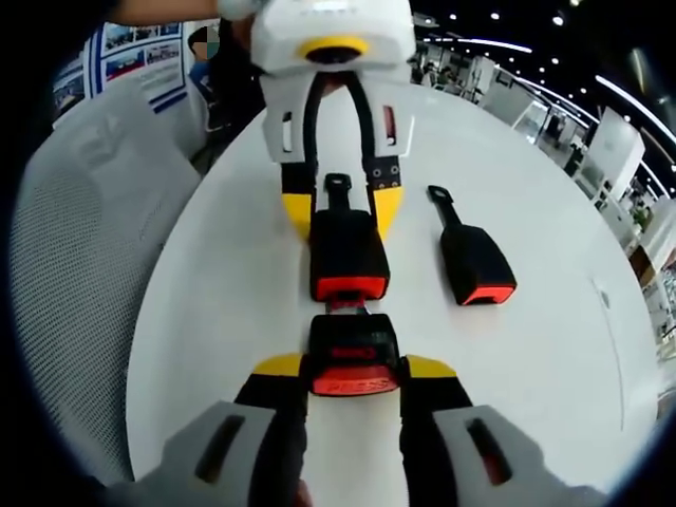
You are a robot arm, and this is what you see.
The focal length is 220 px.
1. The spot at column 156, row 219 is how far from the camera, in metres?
0.178 metres
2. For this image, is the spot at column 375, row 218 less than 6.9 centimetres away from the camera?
no
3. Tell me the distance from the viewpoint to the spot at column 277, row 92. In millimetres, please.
103 millimetres
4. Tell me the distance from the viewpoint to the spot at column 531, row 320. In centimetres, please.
15.6 centimetres
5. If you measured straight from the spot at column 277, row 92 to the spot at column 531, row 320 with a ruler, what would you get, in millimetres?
279 millimetres
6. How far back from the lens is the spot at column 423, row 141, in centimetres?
36.2 centimetres
